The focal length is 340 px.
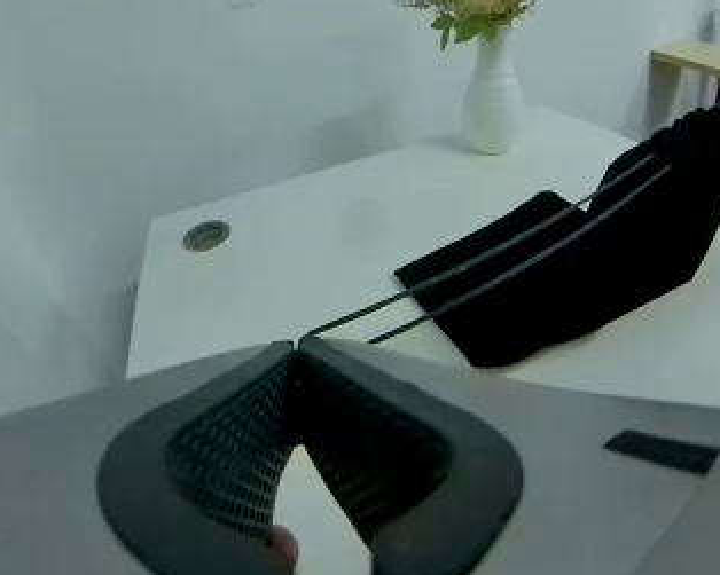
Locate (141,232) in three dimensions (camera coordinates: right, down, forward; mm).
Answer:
(-455, -93, 633)

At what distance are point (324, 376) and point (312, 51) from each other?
64.7 centimetres

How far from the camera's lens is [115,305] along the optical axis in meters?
0.72

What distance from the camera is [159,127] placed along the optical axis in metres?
0.51

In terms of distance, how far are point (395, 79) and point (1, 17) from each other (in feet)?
2.58

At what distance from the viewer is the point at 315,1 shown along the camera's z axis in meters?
0.48

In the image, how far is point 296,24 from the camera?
0.50m

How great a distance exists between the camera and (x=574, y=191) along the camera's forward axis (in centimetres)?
43.7

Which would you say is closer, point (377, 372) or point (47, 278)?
point (377, 372)

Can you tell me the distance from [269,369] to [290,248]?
1.064 ft

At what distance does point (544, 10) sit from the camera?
2.356 ft

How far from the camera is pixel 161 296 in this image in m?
0.36

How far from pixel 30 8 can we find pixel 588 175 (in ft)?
3.02

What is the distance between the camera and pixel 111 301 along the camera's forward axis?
0.71 metres

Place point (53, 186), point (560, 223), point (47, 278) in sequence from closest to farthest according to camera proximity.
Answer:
1. point (560, 223)
2. point (53, 186)
3. point (47, 278)

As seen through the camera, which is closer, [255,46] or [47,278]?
[255,46]

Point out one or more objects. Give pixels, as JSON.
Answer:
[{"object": "bag", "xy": [585, 255]}, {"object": "cords", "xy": [471, 262]}]

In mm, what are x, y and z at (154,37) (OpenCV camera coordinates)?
(-338, -403, 405)
